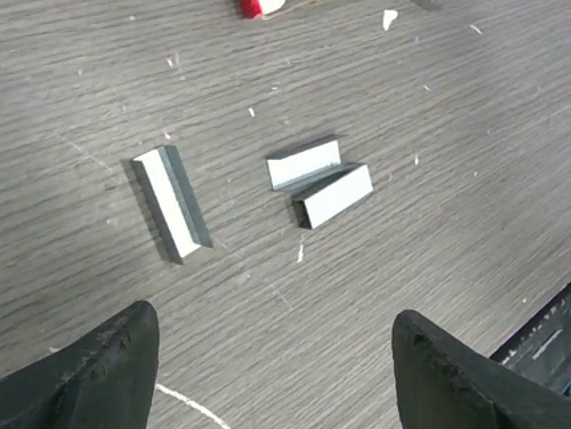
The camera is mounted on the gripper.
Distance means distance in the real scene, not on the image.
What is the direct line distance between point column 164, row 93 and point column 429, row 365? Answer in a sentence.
The distance separating point column 164, row 93 and point column 429, row 365 is roughly 12.0 centimetres.

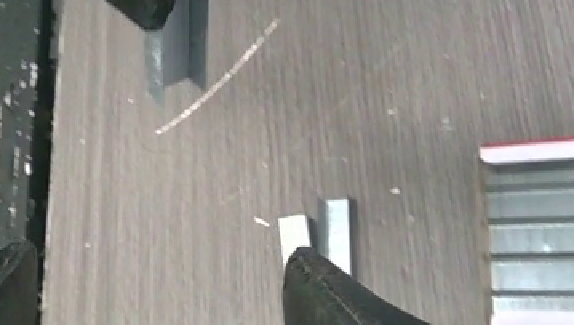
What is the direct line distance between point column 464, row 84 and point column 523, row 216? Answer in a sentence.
The distance separating point column 464, row 84 and point column 523, row 216 is roughly 6.0 centimetres.

